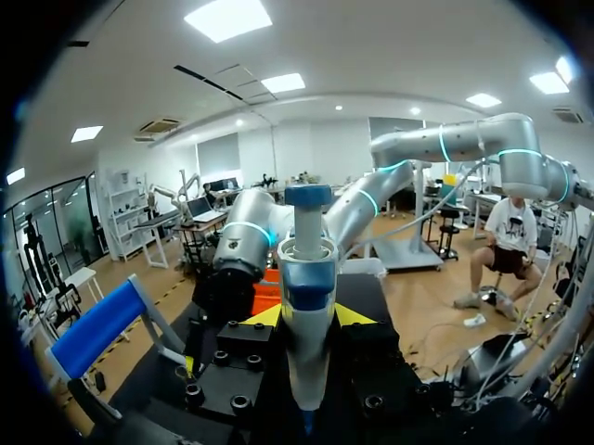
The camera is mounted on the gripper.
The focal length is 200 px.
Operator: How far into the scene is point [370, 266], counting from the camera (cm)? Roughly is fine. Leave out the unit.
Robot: 185
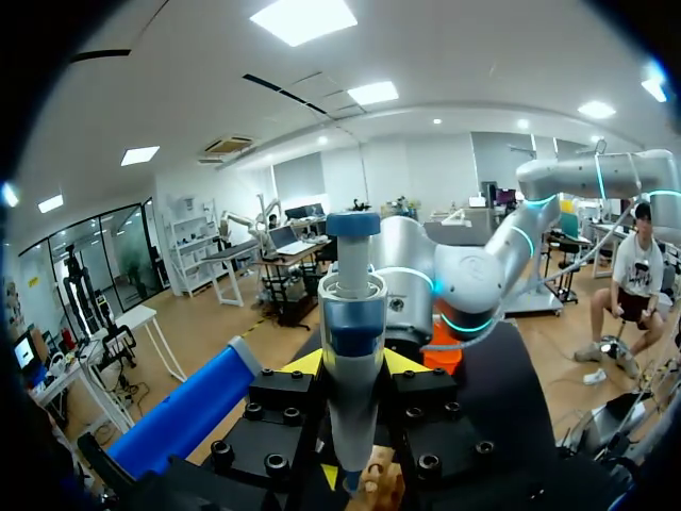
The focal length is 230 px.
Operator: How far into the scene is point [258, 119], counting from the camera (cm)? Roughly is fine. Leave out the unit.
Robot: 264
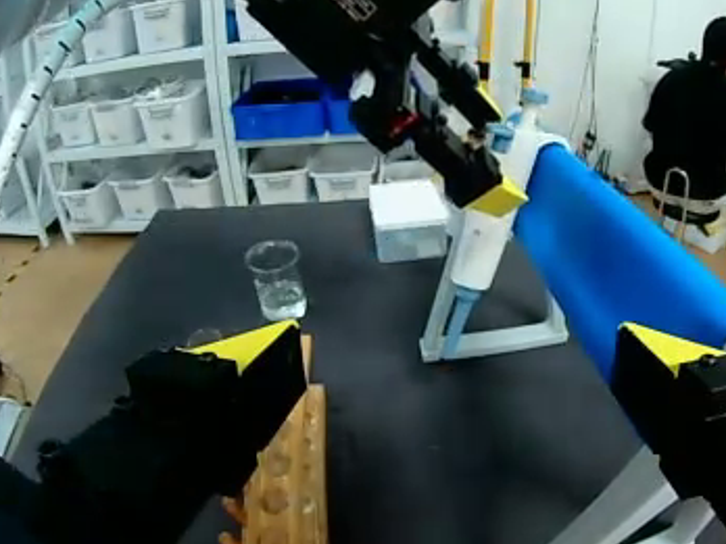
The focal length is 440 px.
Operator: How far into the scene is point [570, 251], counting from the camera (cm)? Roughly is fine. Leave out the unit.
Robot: 21
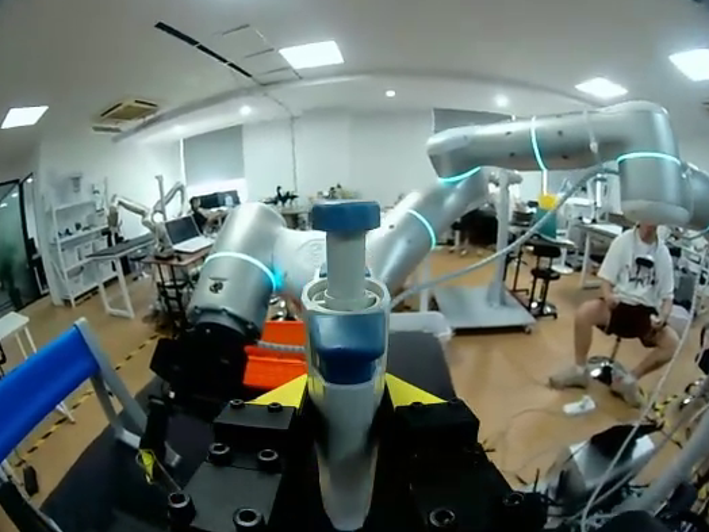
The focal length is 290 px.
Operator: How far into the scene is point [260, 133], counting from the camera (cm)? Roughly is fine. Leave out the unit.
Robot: 502
